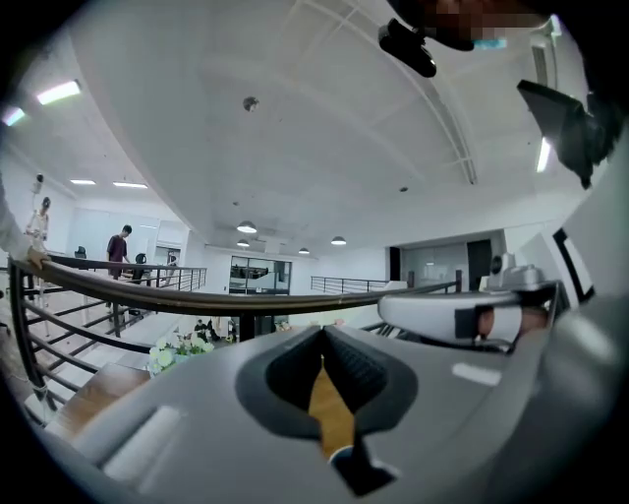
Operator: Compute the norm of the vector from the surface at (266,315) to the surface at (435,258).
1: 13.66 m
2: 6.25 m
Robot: 2
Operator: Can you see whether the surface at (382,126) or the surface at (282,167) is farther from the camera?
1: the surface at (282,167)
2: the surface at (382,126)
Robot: 1
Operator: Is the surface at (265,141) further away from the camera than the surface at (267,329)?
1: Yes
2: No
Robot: 2
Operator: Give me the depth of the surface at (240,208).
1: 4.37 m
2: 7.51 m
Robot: 1
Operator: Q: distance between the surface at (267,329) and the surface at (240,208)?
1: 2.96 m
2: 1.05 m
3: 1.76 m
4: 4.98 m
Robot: 4
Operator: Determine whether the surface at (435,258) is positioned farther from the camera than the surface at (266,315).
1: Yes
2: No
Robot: 1
